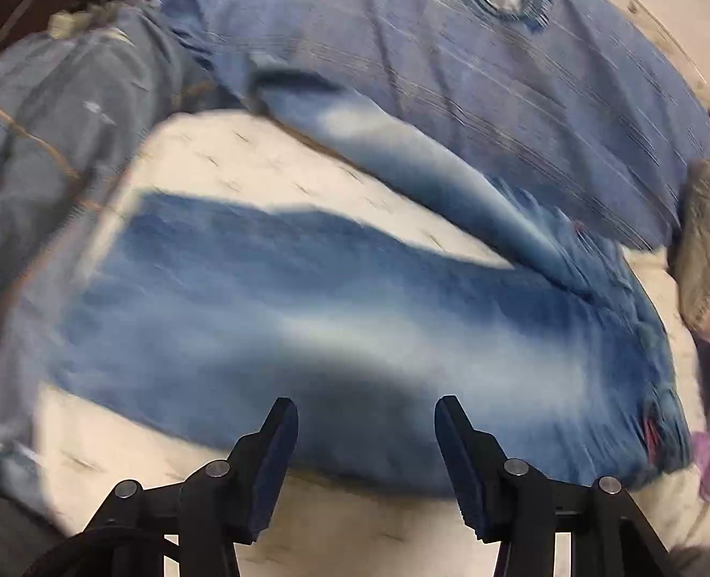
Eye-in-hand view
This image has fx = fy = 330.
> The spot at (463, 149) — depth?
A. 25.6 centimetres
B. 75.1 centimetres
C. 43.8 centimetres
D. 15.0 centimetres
C
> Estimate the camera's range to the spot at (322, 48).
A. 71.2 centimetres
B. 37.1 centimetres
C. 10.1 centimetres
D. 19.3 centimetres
B
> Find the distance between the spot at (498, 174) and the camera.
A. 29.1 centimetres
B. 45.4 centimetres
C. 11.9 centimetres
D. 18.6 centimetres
B
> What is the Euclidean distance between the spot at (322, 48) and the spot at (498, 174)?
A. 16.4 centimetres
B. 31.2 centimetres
B
